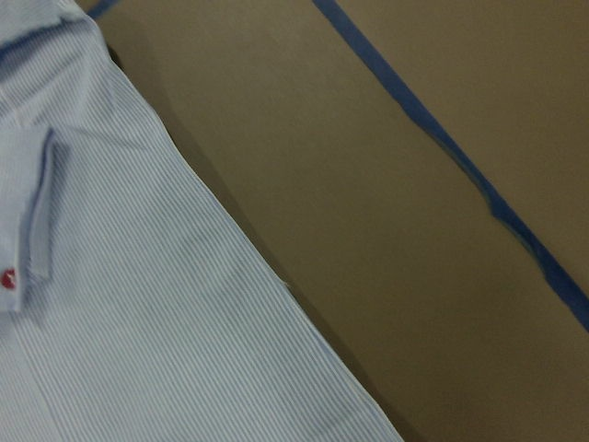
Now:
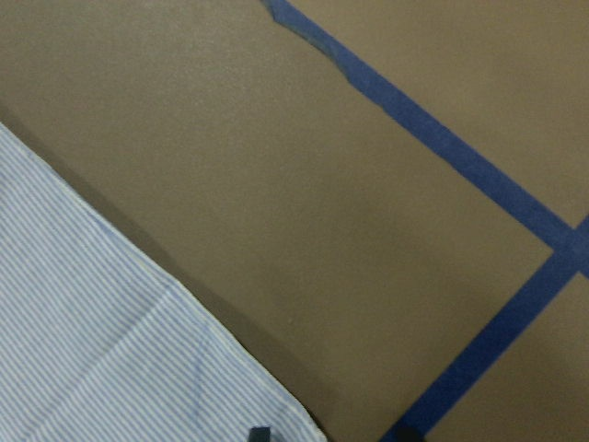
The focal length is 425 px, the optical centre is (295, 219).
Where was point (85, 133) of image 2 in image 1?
[313, 261]
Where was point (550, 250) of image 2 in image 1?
out of view
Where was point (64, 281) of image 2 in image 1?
[282, 378]
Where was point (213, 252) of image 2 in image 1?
[406, 386]
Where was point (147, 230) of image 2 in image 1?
[354, 354]
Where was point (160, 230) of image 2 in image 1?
[365, 357]
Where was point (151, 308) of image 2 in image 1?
[350, 418]
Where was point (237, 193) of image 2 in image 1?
[434, 344]
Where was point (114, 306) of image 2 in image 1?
[320, 408]
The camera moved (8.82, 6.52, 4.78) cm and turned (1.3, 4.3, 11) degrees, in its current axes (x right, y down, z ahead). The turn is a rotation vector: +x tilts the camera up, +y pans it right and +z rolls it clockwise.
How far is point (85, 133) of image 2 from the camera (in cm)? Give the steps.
Same point in image 1: (313, 261)
Lens distortion: small
Corrected for the turn = (313, 261) rotated by (-1.3, -4.3, -11) degrees = (290, 269)
Parallax in x = 290 - 85 = 205 px
Pixels from centre = 290 - 295 = -5 px
Depth = (focal length * move right - pixels from centre * move ahead) / parallax = (425 * 8.82 - (-5) * 4.78) / 205 = (3748.5 - (-23.9)) / 205 = 3772.4 / 205 = 18.4 cm
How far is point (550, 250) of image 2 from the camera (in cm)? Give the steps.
Same point in image 1: out of view, so can't triangulate
Depth by eye ≈ 15.0 cm
